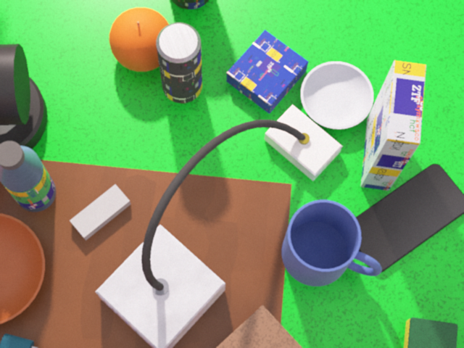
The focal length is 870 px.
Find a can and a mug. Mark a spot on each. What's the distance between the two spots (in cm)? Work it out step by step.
Can: at (180, 62), depth ≈ 102.6 cm
Mug: at (324, 244), depth ≈ 109.2 cm
Offset in the image plane ≈ 28.2 cm
Depth offset = 109.2 − 102.6 = 6.6 cm
Distance = √(offset in the image plane² + depth offset²) = √(28.2² + 6.6²) = 29.0 cm
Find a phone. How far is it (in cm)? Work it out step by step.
Pixel: (409, 215)
Edge pixels: (390, 193), (424, 241)
Span in the image = √((424 − 390)² + (241 − 193)²) = 59 px
Physical span ≈ 7.3 cm
Depth = focal length × physical span / span in the image = 870 × 7.3 / 59 = 107.6 cm
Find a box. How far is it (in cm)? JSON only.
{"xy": [394, 125], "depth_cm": 95.2}
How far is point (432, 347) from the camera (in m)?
1.032
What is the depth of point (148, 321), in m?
1.014
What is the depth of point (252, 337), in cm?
102.5
